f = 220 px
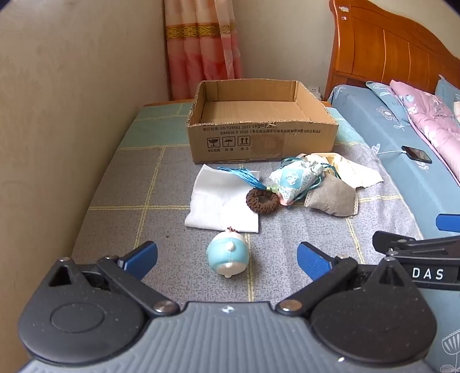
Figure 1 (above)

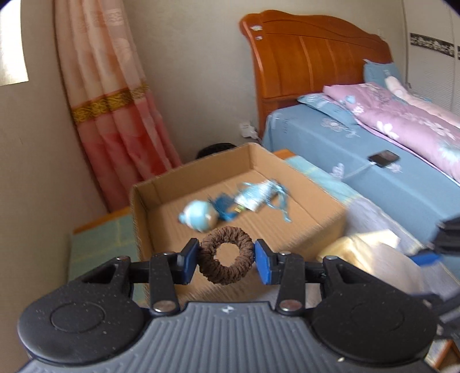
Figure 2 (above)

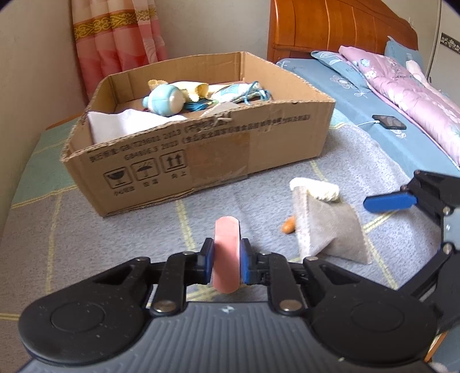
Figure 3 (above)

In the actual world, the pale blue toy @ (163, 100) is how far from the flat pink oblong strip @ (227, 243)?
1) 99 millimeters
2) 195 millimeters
2) 195 millimeters
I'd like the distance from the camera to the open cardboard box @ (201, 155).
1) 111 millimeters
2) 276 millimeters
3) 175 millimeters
3) 175 millimeters
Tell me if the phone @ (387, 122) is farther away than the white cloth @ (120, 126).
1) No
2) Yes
2) Yes
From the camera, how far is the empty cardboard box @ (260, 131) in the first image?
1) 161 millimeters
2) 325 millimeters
2) 325 millimeters
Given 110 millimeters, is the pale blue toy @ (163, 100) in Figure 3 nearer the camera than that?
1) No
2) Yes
1) No
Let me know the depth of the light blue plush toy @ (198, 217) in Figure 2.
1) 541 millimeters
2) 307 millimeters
2) 307 millimeters
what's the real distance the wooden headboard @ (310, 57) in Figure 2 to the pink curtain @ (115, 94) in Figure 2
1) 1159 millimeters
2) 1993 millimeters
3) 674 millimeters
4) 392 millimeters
1) 1159 millimeters
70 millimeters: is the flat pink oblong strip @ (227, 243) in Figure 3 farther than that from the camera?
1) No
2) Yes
2) Yes
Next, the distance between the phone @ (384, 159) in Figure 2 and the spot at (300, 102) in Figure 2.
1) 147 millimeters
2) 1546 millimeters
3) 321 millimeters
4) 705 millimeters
4) 705 millimeters
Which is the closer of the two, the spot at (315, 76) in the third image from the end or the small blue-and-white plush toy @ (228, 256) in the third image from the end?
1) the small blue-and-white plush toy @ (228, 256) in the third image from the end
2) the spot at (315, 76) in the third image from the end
1) the small blue-and-white plush toy @ (228, 256) in the third image from the end
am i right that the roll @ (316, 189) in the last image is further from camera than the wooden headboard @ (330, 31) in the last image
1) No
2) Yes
1) No
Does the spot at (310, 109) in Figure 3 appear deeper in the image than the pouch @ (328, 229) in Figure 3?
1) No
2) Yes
2) Yes
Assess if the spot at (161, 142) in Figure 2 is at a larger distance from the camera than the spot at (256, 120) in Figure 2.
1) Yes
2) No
2) No
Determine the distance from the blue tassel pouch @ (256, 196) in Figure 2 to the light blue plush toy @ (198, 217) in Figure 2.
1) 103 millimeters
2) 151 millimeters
1) 103 millimeters
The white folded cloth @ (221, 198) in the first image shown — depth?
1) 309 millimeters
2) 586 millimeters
1) 309 millimeters
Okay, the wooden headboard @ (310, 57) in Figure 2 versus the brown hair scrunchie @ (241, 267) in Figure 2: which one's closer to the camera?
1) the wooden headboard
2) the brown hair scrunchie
2) the brown hair scrunchie
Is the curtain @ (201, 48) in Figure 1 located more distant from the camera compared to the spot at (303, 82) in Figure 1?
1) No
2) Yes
1) No
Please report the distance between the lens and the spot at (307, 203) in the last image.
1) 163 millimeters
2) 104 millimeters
1) 163 millimeters
